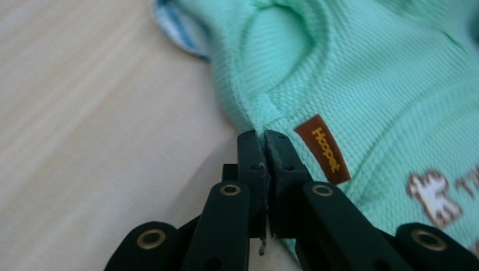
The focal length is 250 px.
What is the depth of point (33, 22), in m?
0.132
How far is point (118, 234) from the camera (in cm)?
10.3
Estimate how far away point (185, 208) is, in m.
0.107
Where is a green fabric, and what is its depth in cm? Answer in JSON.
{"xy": [366, 63], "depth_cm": 11.2}
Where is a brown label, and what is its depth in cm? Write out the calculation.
Pixel: (313, 131)
Opposite edges: (306, 122), (345, 180)
Span in pixels = √((345 − 306)² + (180 − 122)²) = 70 px
True span ≈ 2.7 cm
Distance from the camera = focal length × true span / span in pixels = 250 × 2.7 / 70 = 9.6 cm
